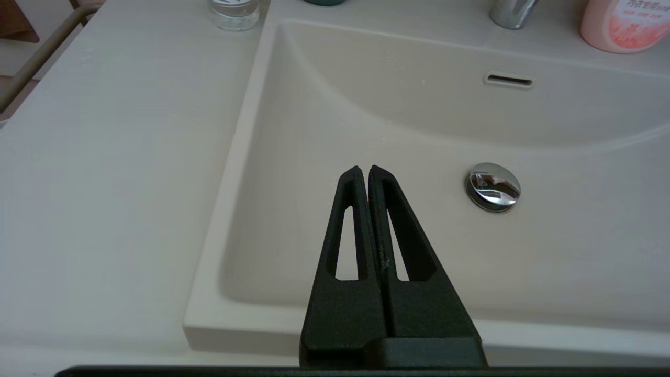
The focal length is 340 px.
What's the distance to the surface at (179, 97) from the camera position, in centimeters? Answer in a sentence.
The surface at (179, 97) sits 41 centimeters from the camera.

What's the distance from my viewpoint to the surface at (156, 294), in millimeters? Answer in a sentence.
The estimated depth of the surface at (156, 294) from the camera is 296 millimeters.

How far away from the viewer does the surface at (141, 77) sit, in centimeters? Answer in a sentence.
The z-distance from the camera to the surface at (141, 77) is 42 centimeters.

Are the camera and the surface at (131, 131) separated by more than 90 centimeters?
no

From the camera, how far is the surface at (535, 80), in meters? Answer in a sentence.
From the viewpoint of this photo, the surface at (535, 80) is 0.44 meters away.

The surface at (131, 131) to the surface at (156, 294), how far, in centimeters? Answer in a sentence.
The actual distance between the surface at (131, 131) and the surface at (156, 294) is close to 19 centimeters.

